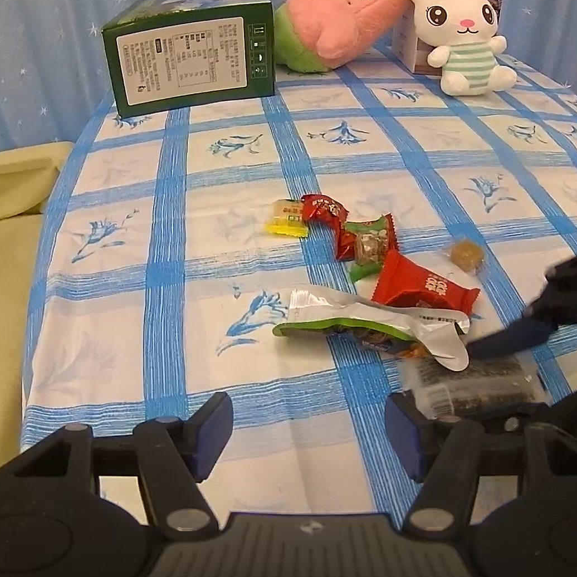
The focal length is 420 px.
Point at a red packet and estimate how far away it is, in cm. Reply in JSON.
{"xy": [403, 285], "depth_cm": 25.4}
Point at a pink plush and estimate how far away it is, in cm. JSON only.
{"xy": [335, 24], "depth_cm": 46.5}
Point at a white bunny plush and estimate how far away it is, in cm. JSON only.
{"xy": [455, 21], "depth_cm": 43.1}
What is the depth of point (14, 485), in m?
0.058
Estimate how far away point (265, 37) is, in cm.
42.0
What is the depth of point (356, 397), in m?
0.231
